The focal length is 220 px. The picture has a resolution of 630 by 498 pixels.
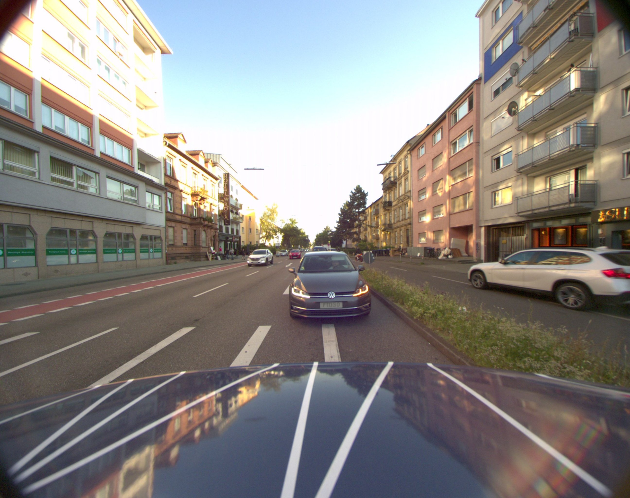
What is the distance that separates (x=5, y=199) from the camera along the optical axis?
35.6ft

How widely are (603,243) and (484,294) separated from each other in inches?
353

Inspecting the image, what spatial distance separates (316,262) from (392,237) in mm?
37280

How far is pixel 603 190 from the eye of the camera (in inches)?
423

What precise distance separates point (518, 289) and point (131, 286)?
16.4 m

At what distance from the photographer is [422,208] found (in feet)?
95.7

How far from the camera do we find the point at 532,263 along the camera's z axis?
637cm

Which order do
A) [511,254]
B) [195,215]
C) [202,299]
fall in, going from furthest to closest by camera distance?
[195,215], [511,254], [202,299]

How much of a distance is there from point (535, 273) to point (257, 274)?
44.1 feet

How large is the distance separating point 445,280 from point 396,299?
23.5 feet

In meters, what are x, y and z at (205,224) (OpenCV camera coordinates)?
(-14.35, -3.47, 28.82)

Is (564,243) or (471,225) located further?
(471,225)

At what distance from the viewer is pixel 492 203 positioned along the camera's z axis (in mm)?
17542

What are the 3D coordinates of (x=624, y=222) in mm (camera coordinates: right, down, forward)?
(13943, -1329, 10011)

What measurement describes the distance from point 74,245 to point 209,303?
1503cm

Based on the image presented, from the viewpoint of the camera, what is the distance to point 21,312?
22.5 feet

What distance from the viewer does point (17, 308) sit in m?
7.45

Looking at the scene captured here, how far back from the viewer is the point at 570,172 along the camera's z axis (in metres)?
12.7

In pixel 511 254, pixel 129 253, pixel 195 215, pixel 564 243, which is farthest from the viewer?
pixel 195 215

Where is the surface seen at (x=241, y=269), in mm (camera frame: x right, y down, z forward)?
(-6637, 1574, 19562)

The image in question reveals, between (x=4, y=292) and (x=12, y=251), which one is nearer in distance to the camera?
(x=4, y=292)

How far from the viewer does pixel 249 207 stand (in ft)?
183

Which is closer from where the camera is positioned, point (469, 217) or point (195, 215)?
point (469, 217)
